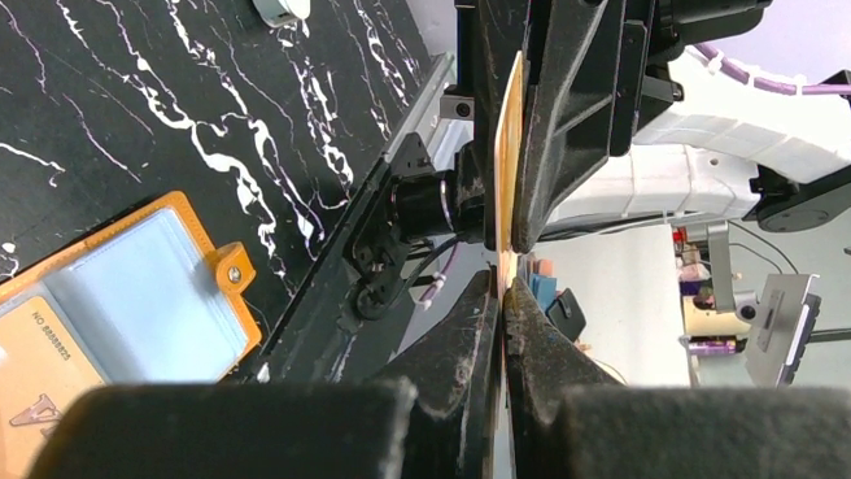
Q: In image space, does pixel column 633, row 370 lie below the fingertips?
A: yes
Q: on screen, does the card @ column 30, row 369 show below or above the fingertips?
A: below
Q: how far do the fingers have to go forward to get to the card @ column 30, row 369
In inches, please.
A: ~0.5 inches
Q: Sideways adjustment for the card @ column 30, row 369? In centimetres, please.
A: left 19.3 centimetres
